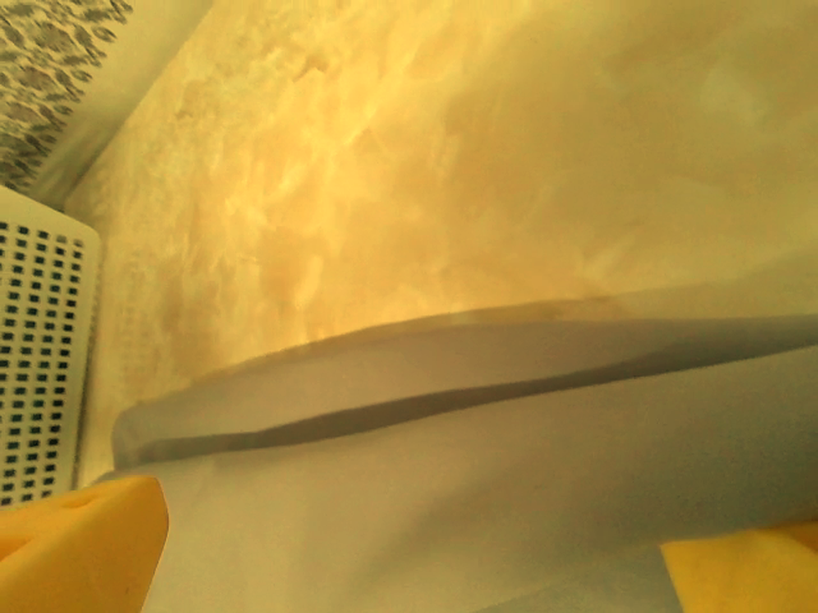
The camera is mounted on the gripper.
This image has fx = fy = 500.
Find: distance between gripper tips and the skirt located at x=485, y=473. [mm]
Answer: 47mm.
